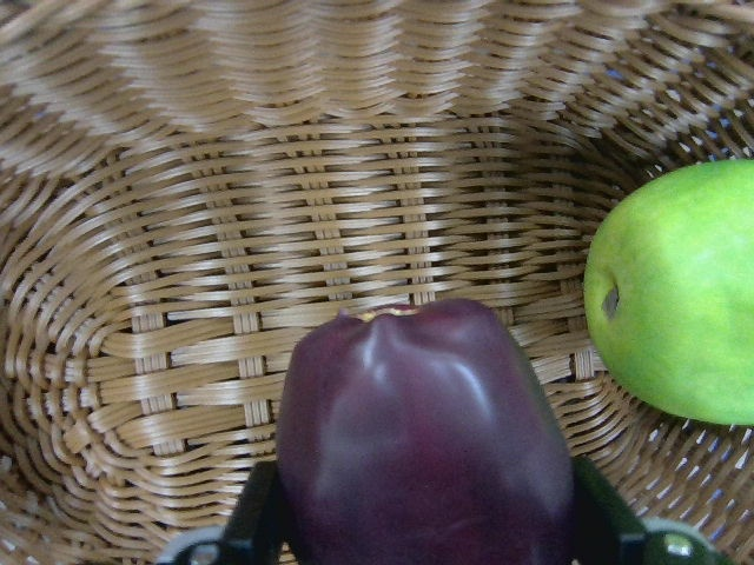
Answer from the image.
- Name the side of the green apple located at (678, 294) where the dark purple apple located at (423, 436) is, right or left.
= left
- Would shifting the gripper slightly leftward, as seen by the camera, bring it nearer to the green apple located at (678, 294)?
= no
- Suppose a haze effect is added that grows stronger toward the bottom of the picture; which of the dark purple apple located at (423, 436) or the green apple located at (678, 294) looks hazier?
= the dark purple apple
